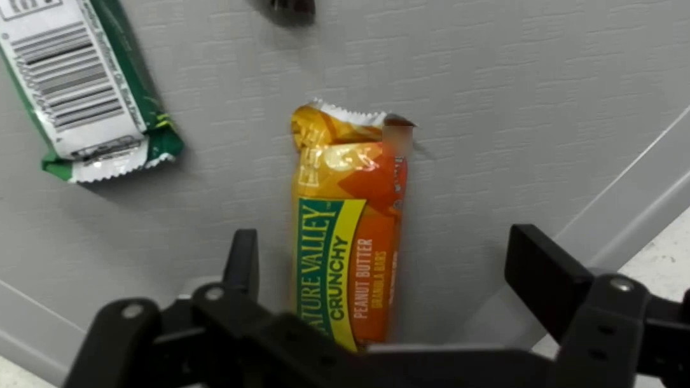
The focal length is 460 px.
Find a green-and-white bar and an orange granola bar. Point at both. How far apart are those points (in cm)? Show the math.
Green-and-white bar: at (68, 84), depth ≈ 15.5 cm
Orange granola bar: at (348, 224), depth ≈ 17.1 cm
Gap across the image ≈ 10.7 cm
Depth gap = 17.1 - 15.5 = 1.6 cm
Distance = √(gap across the image² + depth gap²) = √(10.7² + 1.6²) = 10.8 cm
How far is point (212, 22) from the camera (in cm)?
17.2
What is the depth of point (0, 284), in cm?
20.5
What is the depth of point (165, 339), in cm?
10.4
